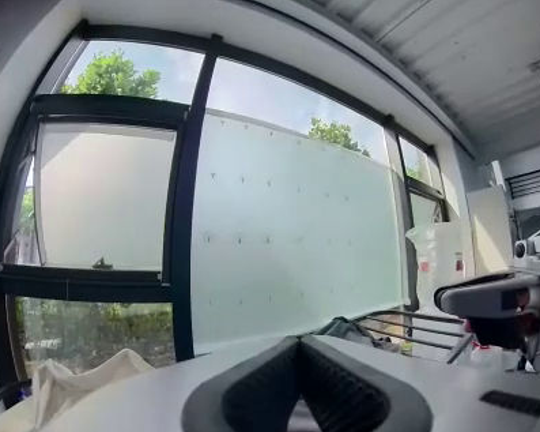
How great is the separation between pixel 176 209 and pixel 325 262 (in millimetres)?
862

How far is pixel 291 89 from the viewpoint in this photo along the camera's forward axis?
1411 millimetres

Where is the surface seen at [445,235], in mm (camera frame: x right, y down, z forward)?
(935, 83, 862)

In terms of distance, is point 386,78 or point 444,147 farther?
point 444,147

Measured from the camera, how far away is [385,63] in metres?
1.327

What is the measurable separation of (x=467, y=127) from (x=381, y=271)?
2.659m

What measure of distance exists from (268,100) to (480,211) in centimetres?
230.1

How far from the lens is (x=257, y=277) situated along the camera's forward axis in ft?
3.299

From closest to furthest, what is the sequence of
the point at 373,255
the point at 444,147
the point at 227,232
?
the point at 227,232, the point at 373,255, the point at 444,147

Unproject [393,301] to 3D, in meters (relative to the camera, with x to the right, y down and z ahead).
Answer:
(0.979, 0.677, 1.359)

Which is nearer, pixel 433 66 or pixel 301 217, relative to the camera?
pixel 301 217

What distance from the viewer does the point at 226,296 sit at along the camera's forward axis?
925mm

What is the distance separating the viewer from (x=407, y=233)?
107.1cm

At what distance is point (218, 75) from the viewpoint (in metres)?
1.193

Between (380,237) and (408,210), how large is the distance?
407 mm

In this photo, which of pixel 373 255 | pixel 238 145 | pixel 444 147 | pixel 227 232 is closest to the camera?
pixel 227 232

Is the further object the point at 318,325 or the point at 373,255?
the point at 373,255

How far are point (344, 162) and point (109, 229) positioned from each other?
4.877 ft

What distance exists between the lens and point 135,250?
0.858 m

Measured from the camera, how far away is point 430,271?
87.2 cm

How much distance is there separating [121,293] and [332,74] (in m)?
1.930

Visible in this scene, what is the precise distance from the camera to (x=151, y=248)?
88.1 centimetres

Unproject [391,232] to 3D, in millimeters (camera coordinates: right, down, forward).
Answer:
(988, 120, 1496)
